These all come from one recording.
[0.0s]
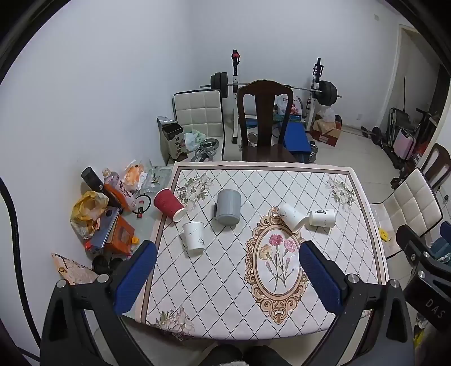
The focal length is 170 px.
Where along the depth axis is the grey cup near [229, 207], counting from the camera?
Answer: ~22.0 inches.
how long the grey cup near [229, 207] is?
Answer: ~4.9 inches.
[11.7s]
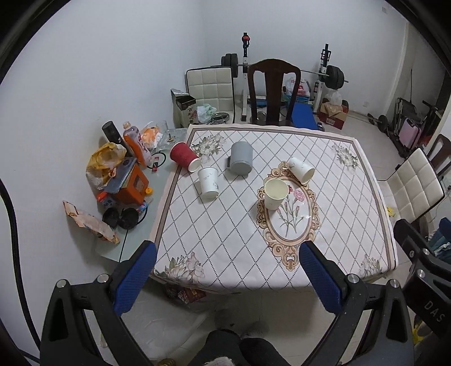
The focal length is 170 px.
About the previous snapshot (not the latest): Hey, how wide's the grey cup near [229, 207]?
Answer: ~3.1 inches.
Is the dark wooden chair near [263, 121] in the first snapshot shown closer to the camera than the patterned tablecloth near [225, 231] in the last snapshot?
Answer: No.
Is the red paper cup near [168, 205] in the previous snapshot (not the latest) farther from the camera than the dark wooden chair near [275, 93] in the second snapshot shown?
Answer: No.
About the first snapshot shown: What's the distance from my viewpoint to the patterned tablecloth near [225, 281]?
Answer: ~18.8 inches.
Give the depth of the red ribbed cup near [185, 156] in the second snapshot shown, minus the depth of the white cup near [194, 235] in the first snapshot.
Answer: 4.2 inches.
